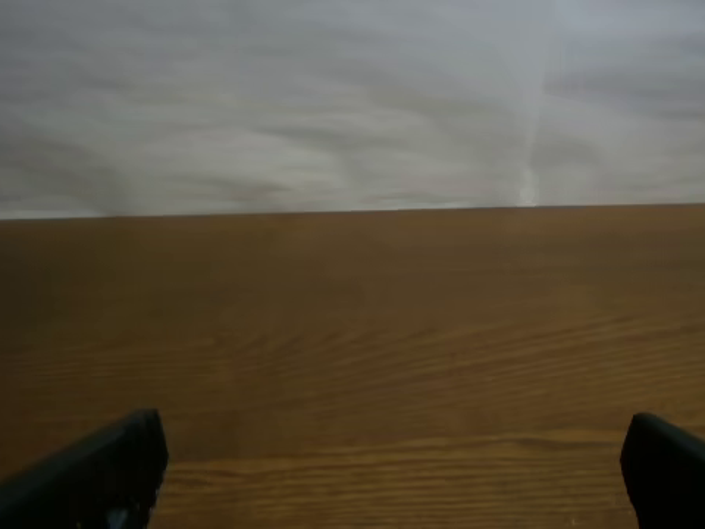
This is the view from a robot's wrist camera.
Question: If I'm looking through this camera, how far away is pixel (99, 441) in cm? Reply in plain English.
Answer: Estimated at 8.5 cm.

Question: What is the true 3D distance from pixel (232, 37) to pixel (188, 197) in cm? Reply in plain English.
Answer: That's roughly 20.9 cm.

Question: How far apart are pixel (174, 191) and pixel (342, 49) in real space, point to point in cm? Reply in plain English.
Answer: 28.3 cm or so.

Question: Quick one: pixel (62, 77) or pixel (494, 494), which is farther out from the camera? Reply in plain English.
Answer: Pixel (62, 77) is further away.

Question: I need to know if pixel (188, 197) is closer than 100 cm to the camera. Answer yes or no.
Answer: Yes

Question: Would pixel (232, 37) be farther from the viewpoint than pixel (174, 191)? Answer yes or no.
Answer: No

